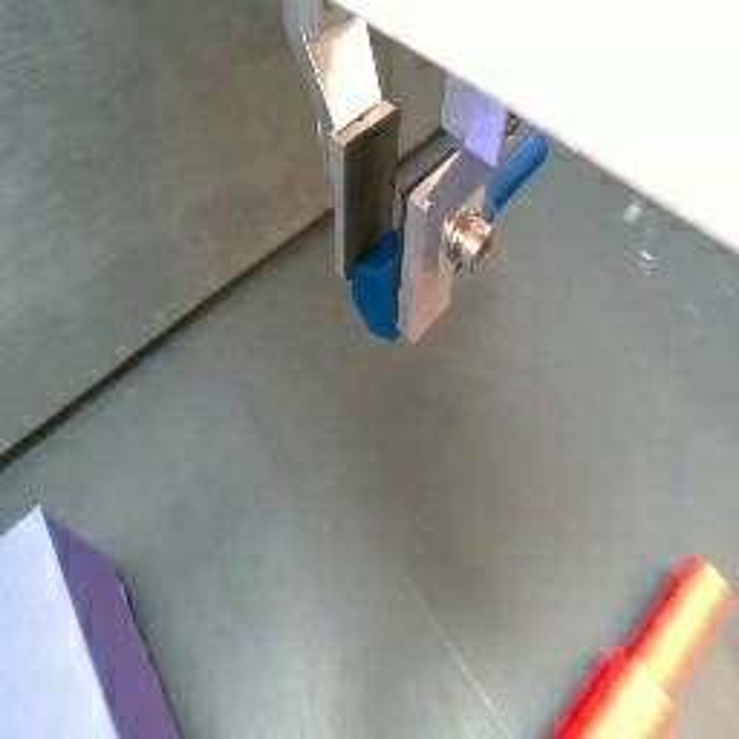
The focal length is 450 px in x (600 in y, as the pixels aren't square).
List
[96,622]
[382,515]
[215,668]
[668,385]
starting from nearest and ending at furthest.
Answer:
[96,622] → [215,668] → [382,515] → [668,385]

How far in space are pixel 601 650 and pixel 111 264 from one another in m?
0.26

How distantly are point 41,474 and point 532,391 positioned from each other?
24.4 centimetres

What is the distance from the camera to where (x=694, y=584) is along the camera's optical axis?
0.17 metres

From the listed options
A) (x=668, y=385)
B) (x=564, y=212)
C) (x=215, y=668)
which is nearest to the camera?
(x=215, y=668)

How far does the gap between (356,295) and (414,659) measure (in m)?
0.11

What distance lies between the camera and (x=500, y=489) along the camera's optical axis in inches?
8.17

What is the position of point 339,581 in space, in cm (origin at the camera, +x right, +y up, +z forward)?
(-0.9, -6.7, 19.3)

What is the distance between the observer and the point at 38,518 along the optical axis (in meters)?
0.15

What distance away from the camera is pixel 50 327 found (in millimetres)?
217

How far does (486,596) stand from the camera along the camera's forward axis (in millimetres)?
189

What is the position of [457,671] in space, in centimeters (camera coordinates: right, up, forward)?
(3.8, -8.9, 17.8)

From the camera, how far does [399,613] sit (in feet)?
0.61

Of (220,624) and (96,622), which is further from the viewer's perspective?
(220,624)

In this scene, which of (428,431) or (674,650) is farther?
(428,431)

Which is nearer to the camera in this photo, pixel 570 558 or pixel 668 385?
pixel 570 558

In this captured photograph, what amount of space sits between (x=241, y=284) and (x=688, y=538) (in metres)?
0.24

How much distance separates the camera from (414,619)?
0.19m

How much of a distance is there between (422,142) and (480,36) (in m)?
0.24

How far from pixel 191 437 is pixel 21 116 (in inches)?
5.22

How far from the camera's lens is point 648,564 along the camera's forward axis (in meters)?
0.19

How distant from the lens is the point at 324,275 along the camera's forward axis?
0.863ft

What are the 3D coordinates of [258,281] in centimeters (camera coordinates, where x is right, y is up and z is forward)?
(-6.0, 4.0, 26.3)
